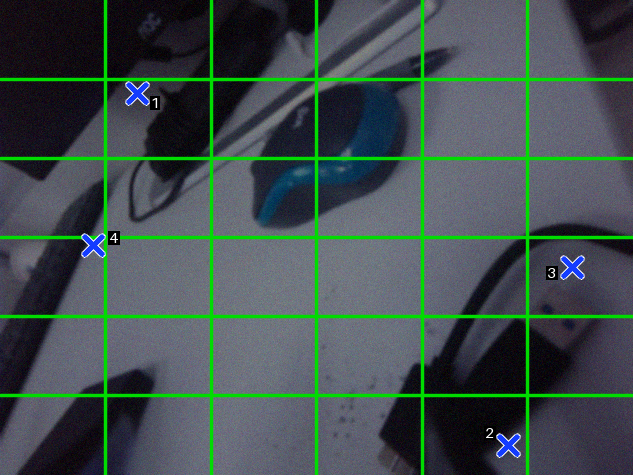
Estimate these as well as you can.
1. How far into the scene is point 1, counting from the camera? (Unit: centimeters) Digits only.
48.5
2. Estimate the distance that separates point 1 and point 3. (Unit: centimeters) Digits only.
47.6
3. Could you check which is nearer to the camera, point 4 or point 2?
point 2
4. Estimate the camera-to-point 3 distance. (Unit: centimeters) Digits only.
12.6
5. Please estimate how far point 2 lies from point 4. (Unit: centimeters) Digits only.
51.8
